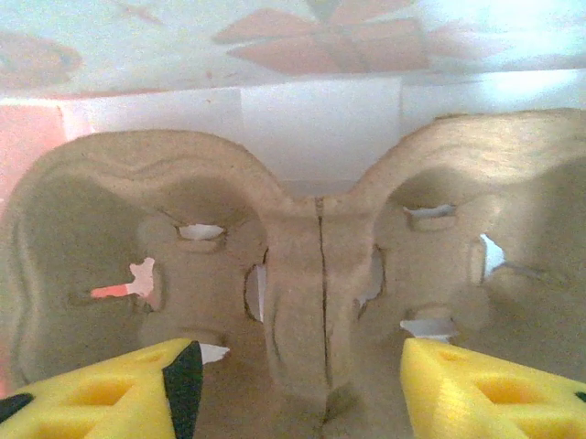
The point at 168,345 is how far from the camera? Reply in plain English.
The camera is separated from the point at 168,345 by 3.3 in.

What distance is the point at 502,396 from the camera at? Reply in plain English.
In camera coordinates, the point at 502,396 has a depth of 2.7 in.

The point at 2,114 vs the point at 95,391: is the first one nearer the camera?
No

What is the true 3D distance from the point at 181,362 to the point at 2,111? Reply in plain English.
The real-world distance between the point at 181,362 and the point at 2,111 is approximately 5.6 in.

